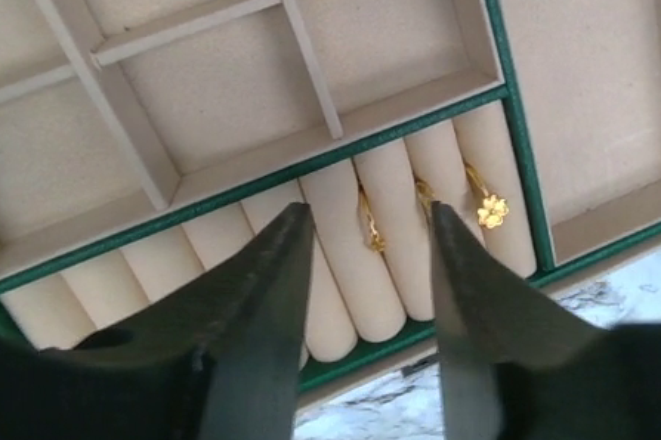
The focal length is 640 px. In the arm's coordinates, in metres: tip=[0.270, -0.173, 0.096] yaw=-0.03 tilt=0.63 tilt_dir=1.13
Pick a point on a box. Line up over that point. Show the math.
Box: at (148, 16)
Where the gripper would land: (344, 175)
Offset right in the image ≈ -0.047 m
Offset up in the image ≈ 0.044 m
Image right, in the arm's axes = (cos(yaw), sin(yaw)) = (cos(-0.03), sin(-0.03)) = (1.000, -0.030)
Image up, in the arm's axes = (-sin(yaw), cos(yaw)) = (0.030, 1.000)
Move = offset right × image right + offset up × image up = -0.047 × (1.000, -0.030) + 0.044 × (0.030, 1.000) = (-0.046, 0.045) m
Goal = tip + move = (0.270, -0.173) + (-0.046, 0.045) = (0.224, -0.128) m
Distance to move = √((-0.046)² + 0.045²) = 0.064 m
Lined up before moving (within 0.02 m)? 0.064 ≥ 0.02, so no
